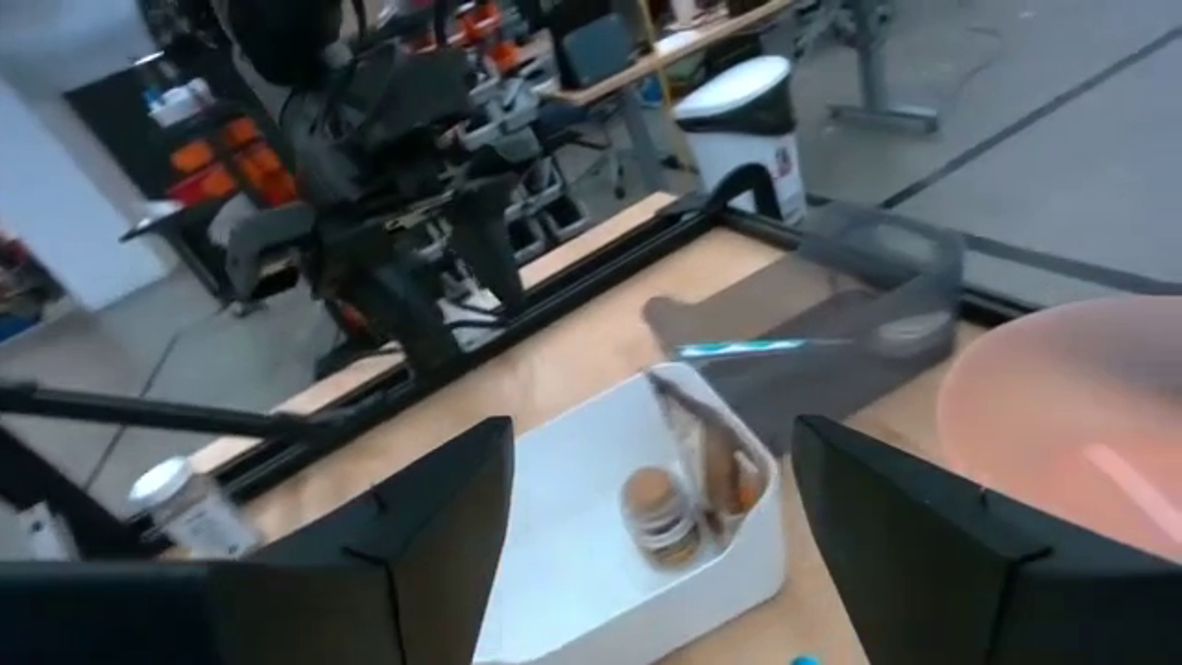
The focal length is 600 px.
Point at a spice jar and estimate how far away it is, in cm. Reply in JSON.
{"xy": [658, 507], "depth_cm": 33.3}
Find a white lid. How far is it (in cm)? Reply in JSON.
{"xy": [758, 74], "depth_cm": 221.1}
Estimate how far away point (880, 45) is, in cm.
275.8
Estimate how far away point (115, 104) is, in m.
3.441
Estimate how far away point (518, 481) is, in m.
0.402
